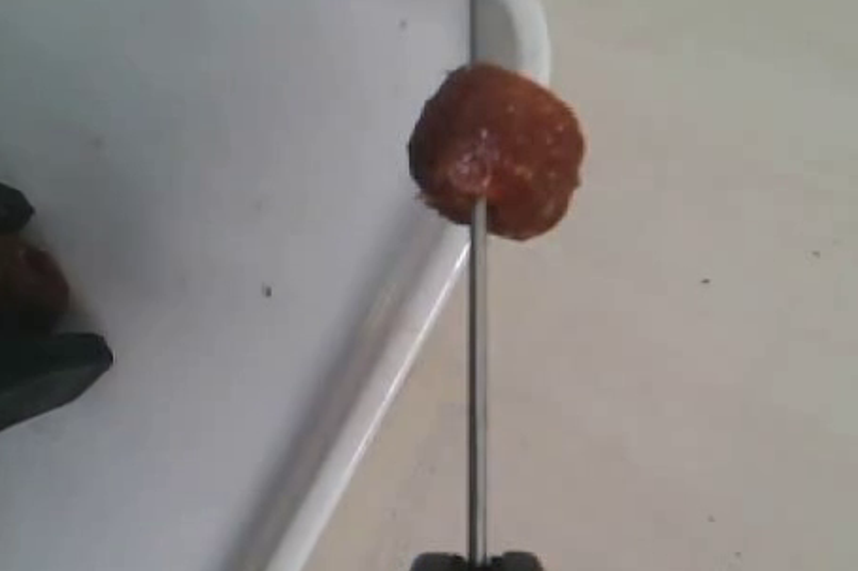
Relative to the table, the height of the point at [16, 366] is 1.4 inches.
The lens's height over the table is 7.5 inches.
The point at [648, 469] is 0.0 inches above the table.
